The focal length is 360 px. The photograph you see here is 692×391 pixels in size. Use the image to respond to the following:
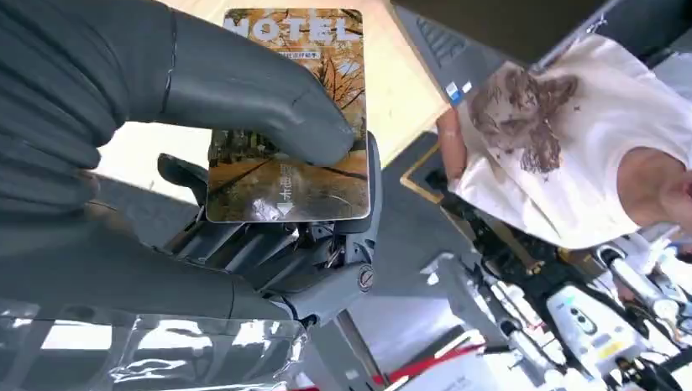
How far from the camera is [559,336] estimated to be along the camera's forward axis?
171.8 cm

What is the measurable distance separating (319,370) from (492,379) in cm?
544.9

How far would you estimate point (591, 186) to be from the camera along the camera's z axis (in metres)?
0.77

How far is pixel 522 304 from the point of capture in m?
1.87

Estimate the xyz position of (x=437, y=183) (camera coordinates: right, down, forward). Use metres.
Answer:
(0.573, -0.076, 2.290)

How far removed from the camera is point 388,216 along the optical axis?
234.9 cm

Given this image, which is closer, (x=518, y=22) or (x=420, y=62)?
(x=518, y=22)

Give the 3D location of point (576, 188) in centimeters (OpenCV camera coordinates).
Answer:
(50.3, -1.5, 78.6)

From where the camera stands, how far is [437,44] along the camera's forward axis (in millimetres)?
493

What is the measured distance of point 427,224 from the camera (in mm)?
2706

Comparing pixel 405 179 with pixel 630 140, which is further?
pixel 405 179

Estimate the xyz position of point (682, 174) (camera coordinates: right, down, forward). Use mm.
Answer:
(623, -40, 665)

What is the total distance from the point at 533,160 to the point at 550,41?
0.65 metres

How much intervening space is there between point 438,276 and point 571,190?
111.49 inches

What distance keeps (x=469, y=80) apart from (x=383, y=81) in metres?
0.16

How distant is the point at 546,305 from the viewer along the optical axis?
5.809 feet

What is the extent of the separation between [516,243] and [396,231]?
0.83m

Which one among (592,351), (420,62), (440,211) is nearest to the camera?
(420,62)

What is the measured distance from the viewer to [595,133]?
2.511 ft

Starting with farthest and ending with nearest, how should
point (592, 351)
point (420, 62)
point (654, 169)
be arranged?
point (592, 351)
point (654, 169)
point (420, 62)

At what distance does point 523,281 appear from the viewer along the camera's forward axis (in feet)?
6.12

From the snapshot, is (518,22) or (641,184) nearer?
(518,22)

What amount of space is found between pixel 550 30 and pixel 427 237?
8.908 feet
